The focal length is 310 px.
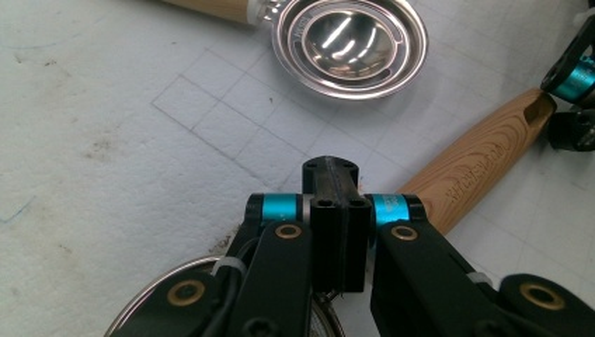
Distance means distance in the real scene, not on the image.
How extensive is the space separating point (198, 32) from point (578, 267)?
0.660 feet

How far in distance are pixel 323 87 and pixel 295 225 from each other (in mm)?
79

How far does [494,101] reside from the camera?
15.1 centimetres

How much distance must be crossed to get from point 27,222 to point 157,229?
0.049 metres

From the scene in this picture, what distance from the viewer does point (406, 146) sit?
13.9 cm

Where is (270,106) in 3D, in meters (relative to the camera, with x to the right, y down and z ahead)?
(-0.013, -0.029, 0.142)

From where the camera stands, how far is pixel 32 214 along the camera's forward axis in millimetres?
117

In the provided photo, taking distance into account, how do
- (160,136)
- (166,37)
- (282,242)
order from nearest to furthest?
(282,242), (160,136), (166,37)

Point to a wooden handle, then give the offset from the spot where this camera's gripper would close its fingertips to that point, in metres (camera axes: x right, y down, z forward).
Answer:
(476, 164), offset (0.057, -0.009, 0.000)

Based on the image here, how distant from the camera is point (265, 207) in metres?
0.082

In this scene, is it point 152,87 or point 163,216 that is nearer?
point 163,216

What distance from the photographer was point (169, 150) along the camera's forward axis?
131 mm

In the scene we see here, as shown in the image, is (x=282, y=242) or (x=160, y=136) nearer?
(x=282, y=242)

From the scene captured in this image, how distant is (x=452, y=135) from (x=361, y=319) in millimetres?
92

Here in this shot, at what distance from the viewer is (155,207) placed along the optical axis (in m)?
0.121

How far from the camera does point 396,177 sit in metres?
0.133

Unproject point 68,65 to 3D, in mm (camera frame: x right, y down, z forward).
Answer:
(-109, -49, 144)

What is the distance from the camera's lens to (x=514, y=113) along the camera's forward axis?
131mm
